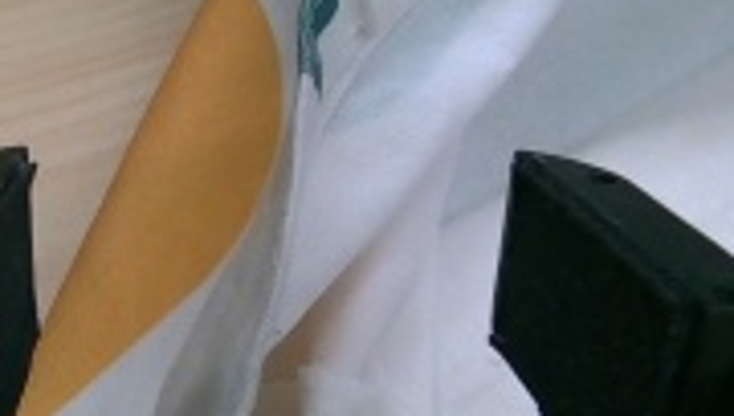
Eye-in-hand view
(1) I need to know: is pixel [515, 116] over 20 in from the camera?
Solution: no
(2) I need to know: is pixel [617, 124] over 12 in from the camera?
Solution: no
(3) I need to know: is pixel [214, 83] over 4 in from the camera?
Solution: yes
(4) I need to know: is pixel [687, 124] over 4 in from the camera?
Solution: yes
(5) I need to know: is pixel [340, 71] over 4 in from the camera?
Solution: yes
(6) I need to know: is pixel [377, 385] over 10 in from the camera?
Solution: no
